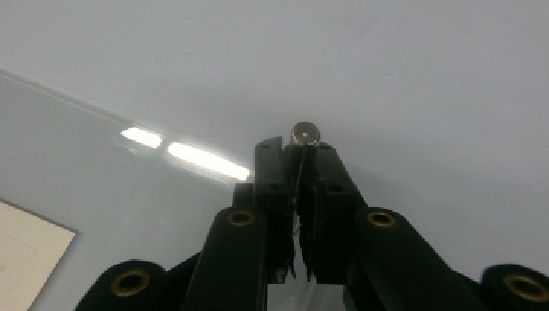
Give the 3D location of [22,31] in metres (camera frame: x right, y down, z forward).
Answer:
(-0.148, -0.073, 0.185)

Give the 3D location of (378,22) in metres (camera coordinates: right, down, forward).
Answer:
(0.056, -0.072, 0.181)

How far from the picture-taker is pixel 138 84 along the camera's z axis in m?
0.16

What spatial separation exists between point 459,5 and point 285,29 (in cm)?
9.7

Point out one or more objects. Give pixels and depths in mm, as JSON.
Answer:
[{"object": "similar pin", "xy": [305, 133], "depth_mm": 97}]

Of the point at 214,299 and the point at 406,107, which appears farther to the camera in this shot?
the point at 406,107

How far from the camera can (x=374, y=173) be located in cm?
13.9

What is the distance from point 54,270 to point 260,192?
0.317 feet

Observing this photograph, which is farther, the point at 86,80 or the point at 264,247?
the point at 86,80

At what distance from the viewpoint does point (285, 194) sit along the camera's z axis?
7.9 cm

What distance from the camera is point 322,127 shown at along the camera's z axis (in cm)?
15.0

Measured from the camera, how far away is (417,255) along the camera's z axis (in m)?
0.06

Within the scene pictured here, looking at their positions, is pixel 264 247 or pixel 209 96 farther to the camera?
pixel 209 96

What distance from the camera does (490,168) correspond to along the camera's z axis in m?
0.14

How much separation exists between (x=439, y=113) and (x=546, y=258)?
2.65 inches

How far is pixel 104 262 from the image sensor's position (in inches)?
4.81

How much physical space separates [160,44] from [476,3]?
175 millimetres

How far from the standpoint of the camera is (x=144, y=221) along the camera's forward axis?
0.13m
